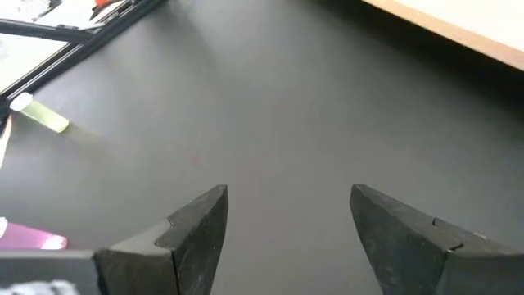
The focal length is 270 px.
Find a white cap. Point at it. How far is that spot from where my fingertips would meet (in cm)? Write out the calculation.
Where the fingertips would meet: pixel (288, 193), depth ~ 10.9 cm
White cap: pixel (22, 101), depth ~ 35.0 cm
Ahead = object depth - fingertip depth = 35.0 - 10.9 = 24.1 cm
Right of the fingertips ~ -33.2 cm
Down from the fingertips ~ -8.2 cm
Straight-line distance = sqrt(ahead**2 + right**2 + down**2) = sqrt(24.1**2 + (-33.2)**2 + (-8.2)**2) = 41.8 cm
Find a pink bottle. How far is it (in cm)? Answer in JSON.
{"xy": [20, 237], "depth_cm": 22.9}
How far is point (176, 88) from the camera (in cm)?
33.0
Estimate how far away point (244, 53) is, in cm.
31.0
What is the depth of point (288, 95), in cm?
24.9
